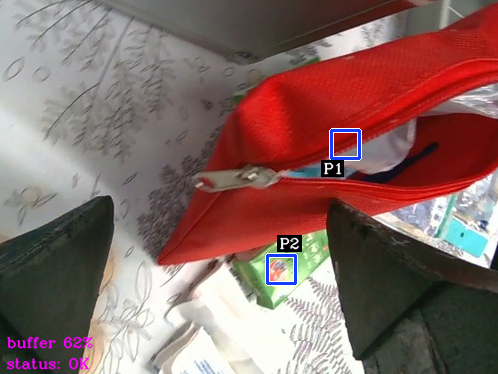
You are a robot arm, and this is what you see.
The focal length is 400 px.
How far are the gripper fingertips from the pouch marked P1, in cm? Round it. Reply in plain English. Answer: Roughly 6 centimeters.
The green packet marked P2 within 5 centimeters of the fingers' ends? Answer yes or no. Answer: No.
